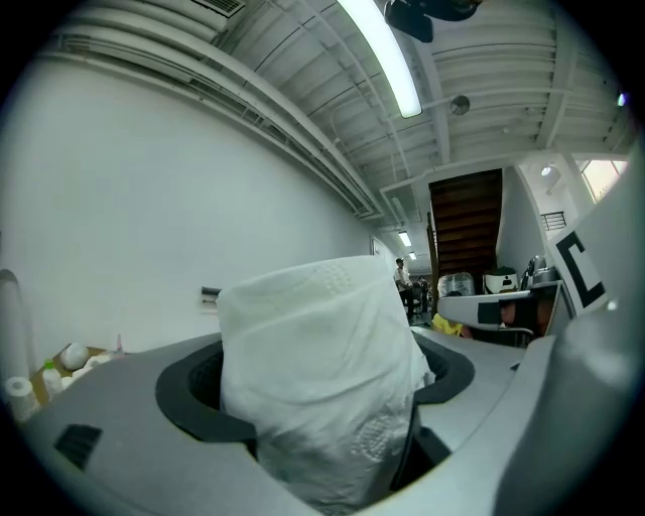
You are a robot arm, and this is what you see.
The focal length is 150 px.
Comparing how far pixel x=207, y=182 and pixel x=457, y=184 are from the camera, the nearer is pixel x=207, y=182.
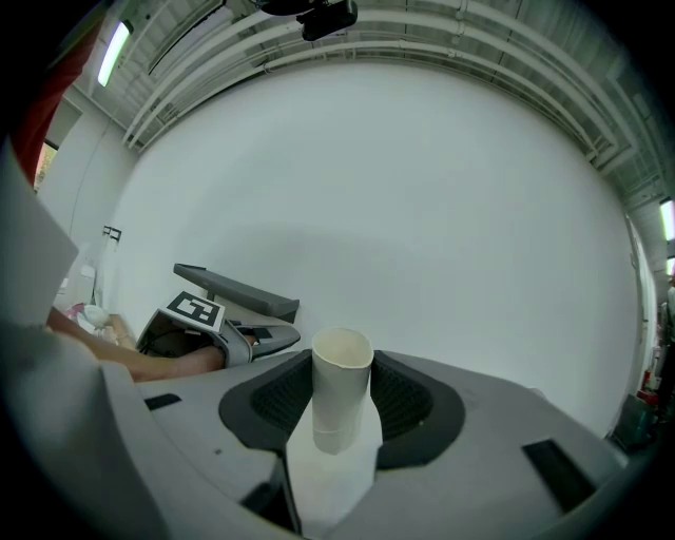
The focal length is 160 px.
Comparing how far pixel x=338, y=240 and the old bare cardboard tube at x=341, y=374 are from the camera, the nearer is the old bare cardboard tube at x=341, y=374.
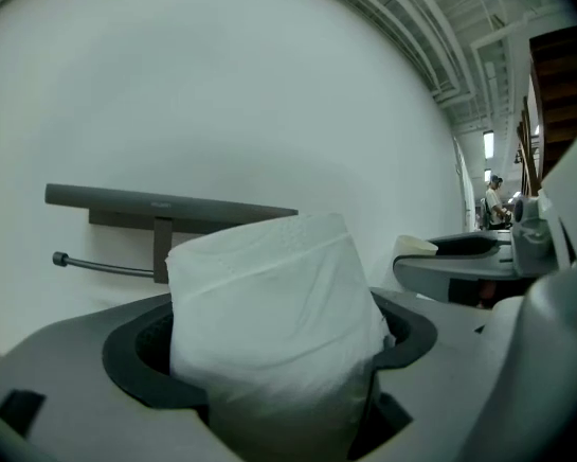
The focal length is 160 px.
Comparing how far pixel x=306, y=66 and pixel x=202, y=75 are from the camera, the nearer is pixel x=202, y=75.
